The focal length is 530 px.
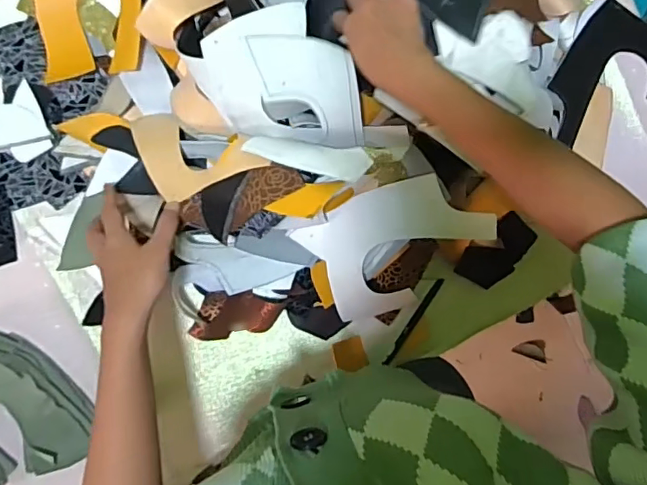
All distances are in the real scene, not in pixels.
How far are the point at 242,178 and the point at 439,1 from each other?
0.257 metres

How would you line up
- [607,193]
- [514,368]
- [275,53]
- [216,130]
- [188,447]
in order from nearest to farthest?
[607,193] < [275,53] < [216,130] < [188,447] < [514,368]

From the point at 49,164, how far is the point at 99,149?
6.0cm

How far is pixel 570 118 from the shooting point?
627 millimetres

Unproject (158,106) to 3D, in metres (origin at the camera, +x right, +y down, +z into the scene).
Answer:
(-0.178, -0.150, 0.600)

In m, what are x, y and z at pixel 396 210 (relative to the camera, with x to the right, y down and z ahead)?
(0.080, -0.035, 0.560)

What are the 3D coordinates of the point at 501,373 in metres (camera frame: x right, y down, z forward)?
(0.484, 0.350, 1.408)

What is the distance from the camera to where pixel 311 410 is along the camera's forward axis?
1.243ft

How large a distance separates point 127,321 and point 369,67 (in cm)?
30.5

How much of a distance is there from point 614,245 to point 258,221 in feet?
1.139

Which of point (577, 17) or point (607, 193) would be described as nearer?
point (607, 193)

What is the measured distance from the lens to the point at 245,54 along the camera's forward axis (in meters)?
0.488

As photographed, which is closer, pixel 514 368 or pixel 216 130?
pixel 216 130

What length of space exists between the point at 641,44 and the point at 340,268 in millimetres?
466

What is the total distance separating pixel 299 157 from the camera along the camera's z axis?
522mm

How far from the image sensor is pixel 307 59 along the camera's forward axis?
1.619ft

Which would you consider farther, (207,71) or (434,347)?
(434,347)

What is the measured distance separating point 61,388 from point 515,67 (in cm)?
59.1

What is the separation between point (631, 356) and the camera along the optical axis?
0.958ft

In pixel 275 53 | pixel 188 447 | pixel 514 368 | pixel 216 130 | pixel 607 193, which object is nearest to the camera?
pixel 607 193

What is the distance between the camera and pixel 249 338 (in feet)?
2.117

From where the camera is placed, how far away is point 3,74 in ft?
1.973

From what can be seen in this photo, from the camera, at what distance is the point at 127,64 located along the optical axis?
0.565 meters
